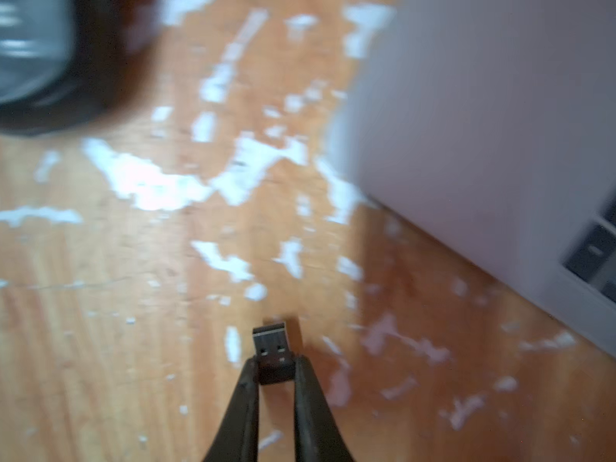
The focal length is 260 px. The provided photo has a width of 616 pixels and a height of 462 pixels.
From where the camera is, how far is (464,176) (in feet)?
0.291

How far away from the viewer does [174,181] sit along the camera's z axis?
8.2 cm

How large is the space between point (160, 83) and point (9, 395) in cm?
12.7

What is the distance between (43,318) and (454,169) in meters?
0.152

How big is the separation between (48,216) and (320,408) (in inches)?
4.11

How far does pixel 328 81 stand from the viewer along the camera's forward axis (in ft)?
0.274

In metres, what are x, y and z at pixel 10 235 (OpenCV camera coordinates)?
(-0.103, 0.001, 0.077)

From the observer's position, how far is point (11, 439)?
9.4 centimetres

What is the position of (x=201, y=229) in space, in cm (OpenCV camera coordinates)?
(-3.8, -0.1, 8.8)

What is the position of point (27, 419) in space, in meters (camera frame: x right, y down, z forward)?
(-0.114, 0.071, 0.093)

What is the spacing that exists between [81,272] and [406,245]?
119mm

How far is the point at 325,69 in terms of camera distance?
0.271ft

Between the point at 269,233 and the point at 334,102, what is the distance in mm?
46

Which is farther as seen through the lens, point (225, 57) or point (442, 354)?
point (442, 354)

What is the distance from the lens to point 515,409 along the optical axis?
0.420 feet

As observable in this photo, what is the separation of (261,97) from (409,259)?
7.5 centimetres

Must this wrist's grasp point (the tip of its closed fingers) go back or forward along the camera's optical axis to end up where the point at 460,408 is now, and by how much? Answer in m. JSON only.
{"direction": "forward", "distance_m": 0.028}

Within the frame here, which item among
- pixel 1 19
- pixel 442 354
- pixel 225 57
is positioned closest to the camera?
pixel 1 19

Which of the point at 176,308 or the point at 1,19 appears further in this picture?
the point at 176,308

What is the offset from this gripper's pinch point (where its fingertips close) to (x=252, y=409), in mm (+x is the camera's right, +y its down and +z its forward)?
(-5, -2, -23)

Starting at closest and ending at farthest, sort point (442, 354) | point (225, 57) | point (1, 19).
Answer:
1. point (1, 19)
2. point (225, 57)
3. point (442, 354)

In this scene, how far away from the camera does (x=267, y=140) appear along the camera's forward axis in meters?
0.084

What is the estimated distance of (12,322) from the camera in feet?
0.275

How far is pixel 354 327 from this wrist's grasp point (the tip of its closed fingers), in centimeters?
3.3

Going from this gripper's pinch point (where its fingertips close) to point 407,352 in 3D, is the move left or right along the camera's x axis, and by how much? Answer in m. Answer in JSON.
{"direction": "right", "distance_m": 0.051}

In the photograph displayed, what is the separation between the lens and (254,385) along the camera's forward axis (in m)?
0.079

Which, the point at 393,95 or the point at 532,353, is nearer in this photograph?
the point at 393,95
